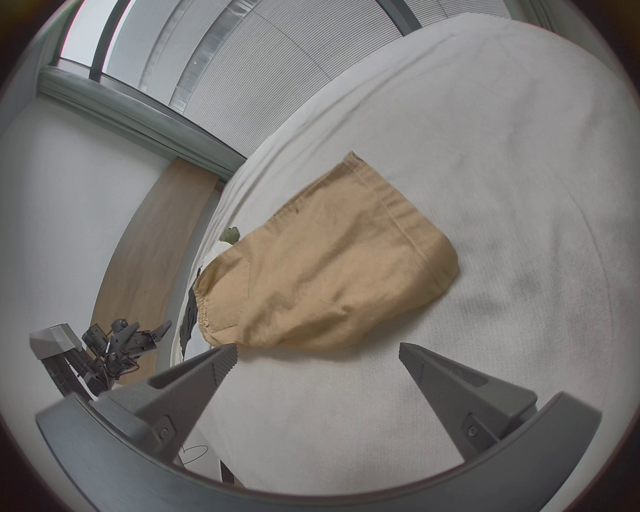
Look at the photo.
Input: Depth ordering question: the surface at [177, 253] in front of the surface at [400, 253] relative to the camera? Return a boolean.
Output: false
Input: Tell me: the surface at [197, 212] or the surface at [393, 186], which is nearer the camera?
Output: the surface at [393, 186]
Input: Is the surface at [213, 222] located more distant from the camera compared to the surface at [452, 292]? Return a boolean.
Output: true
